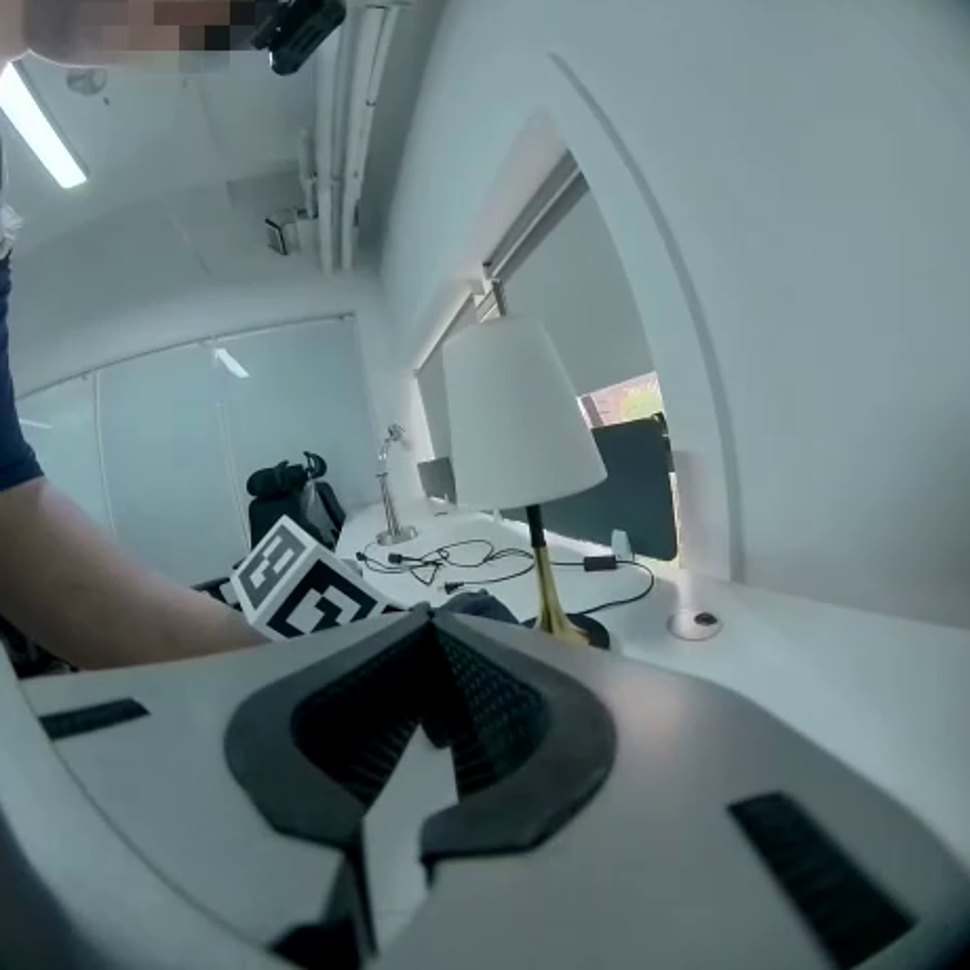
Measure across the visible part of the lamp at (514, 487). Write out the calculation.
True size ~ 13.2 cm
Opposite edges: (467, 506), (599, 455)
Size in pixels = sqrt((599 - 467)**2 + (506 - 455)**2) = 142 px
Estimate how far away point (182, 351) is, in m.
2.09
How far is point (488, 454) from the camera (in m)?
0.28
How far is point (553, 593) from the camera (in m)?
0.33
